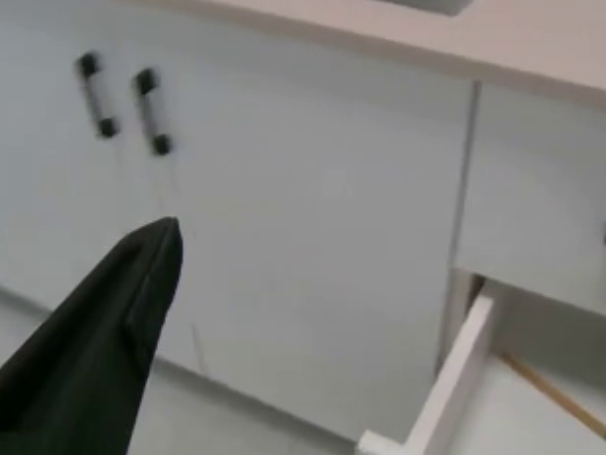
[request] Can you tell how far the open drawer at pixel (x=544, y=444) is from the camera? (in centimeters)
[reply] Looks like 67.3 cm.
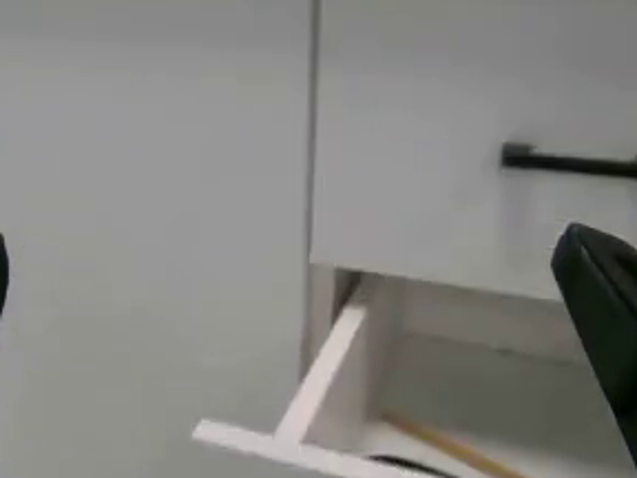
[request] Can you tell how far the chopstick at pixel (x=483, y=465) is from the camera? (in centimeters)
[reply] Looks like 62.1 cm.
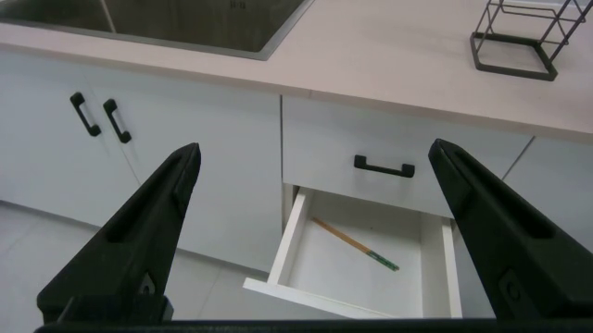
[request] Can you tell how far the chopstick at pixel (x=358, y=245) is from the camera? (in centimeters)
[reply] Looks like 72.5 cm.
